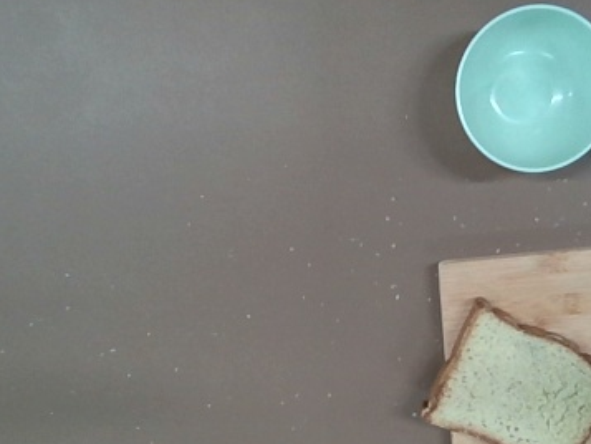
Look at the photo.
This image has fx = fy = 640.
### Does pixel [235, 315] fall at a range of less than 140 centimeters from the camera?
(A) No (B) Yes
(B) Yes

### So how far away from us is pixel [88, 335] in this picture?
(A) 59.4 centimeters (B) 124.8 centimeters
(A) 59.4 centimeters

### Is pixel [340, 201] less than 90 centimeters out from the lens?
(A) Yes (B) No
(A) Yes

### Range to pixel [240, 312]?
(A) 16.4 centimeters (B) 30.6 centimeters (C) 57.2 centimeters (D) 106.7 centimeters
(C) 57.2 centimeters

